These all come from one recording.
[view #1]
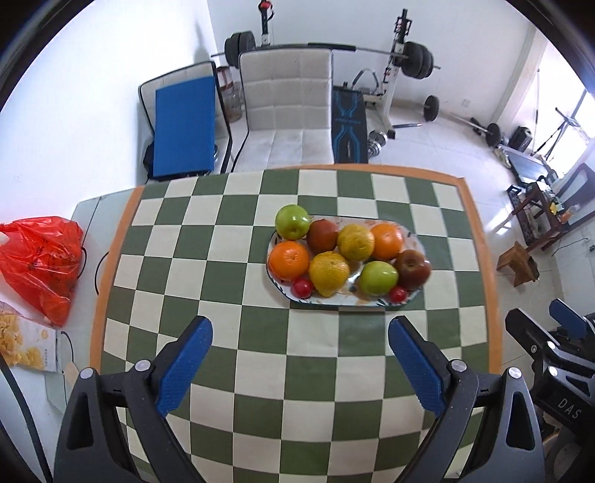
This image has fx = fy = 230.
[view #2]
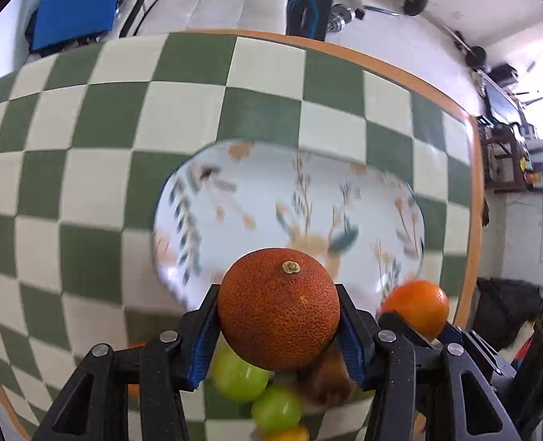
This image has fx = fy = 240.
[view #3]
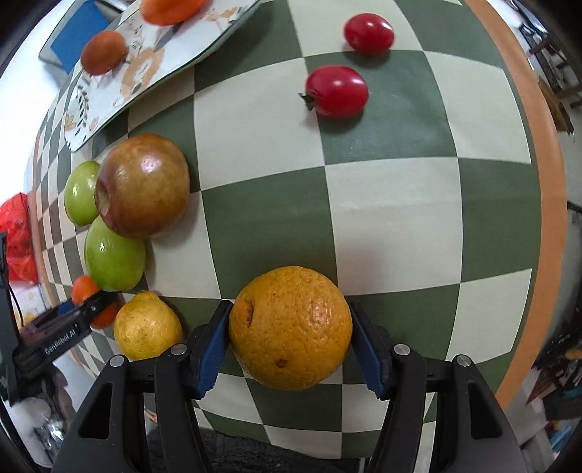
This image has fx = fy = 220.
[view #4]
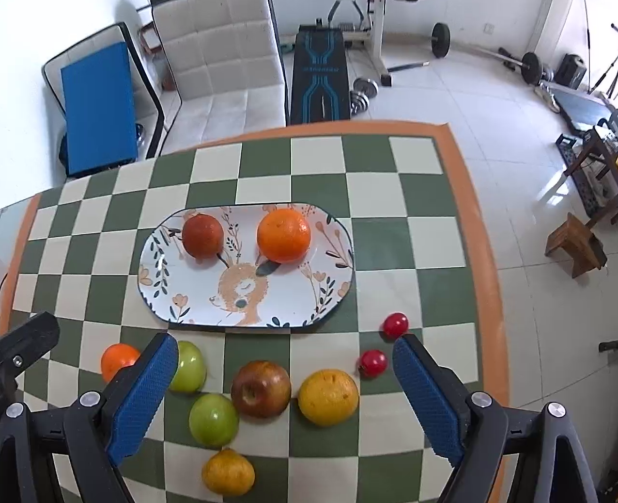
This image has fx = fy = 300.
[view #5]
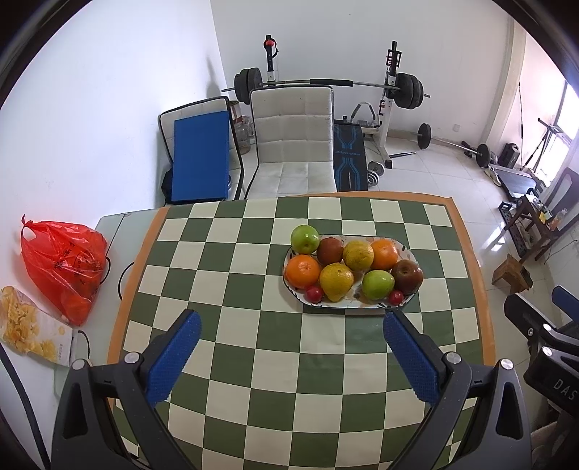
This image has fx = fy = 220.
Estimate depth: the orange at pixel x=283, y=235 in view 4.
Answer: It's 333 mm away.
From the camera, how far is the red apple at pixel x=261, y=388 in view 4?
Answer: Somewhere near 271 mm.
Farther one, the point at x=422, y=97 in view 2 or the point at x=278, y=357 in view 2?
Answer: The point at x=422, y=97 in view 2, it's more distant.
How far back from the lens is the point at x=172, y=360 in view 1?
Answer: 74 mm, roughly.
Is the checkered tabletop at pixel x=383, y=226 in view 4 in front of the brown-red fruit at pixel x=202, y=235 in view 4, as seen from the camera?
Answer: No.
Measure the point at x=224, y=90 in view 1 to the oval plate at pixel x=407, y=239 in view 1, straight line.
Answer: Close to 1912 mm.
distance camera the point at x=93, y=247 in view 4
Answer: Around 402 mm.
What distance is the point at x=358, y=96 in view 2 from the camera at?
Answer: Its depth is about 250 mm.
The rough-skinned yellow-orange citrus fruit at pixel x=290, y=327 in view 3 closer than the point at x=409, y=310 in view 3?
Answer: Yes.
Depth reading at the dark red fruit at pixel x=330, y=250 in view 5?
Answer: About 408 mm from the camera.
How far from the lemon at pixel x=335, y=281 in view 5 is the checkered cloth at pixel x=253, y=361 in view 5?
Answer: roughly 207 mm
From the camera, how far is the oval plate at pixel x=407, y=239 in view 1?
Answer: Estimated at 387 mm.
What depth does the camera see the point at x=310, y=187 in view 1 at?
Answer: It's about 463 mm away.
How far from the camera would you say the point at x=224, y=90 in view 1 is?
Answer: Looks like 1486 mm.
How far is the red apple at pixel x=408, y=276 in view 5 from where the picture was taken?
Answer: I'd estimate 355 mm.
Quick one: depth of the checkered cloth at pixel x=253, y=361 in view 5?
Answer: I'd estimate 356 mm.
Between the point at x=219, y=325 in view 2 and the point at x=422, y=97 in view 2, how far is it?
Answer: It's about 386 mm.
